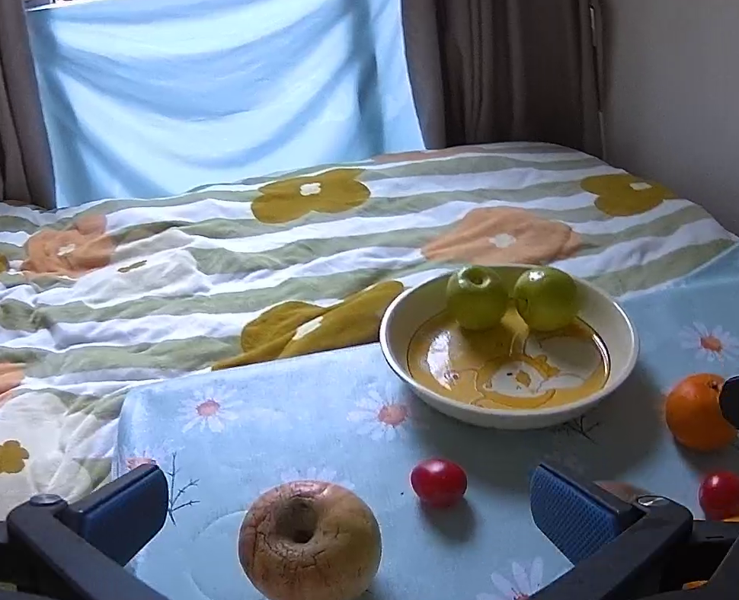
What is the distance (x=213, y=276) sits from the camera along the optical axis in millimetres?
1010

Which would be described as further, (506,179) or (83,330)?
(506,179)

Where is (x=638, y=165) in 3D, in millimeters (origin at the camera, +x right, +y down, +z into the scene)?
(742, -380, 1417)

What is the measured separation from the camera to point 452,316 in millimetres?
487

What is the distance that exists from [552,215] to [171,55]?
3.726 feet

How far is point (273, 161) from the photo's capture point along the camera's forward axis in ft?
5.436

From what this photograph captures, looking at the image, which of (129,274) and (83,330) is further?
(129,274)

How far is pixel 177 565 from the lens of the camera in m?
0.300

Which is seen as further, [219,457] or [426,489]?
[219,457]

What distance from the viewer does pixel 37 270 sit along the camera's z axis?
1.107m

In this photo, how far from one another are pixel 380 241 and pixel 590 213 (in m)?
0.436

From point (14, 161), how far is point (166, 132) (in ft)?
1.533

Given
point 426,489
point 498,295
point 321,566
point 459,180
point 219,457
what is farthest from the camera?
point 459,180

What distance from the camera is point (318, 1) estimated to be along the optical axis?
4.849 ft

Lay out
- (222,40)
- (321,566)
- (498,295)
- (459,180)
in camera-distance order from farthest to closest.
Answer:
1. (222,40)
2. (459,180)
3. (498,295)
4. (321,566)

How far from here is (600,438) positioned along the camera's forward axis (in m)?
0.359

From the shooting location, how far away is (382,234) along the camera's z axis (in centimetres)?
107.5

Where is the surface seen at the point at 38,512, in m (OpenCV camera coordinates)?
(-0.060, 0.038, 0.085)

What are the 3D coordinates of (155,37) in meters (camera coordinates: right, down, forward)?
(-0.603, -0.764, 1.423)

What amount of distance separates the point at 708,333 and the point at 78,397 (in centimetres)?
79.8

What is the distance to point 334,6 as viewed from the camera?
1494mm

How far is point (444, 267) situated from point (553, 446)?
59.6cm

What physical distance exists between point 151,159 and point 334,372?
54.29 inches
